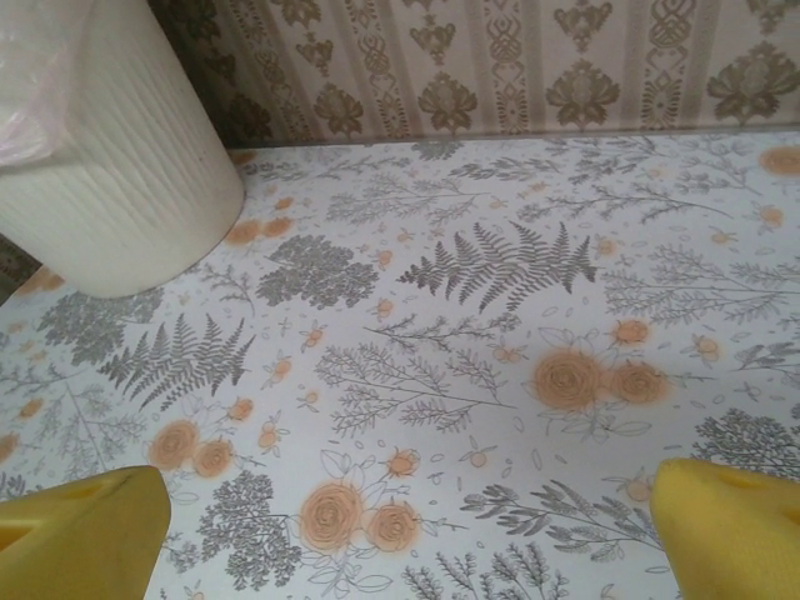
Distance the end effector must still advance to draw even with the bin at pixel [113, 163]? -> 14 inches along the approach axis.
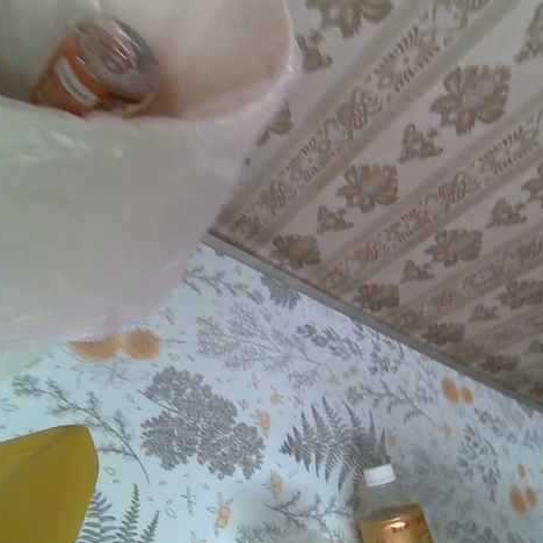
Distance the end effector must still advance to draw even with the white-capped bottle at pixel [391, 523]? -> 8 inches along the approach axis.
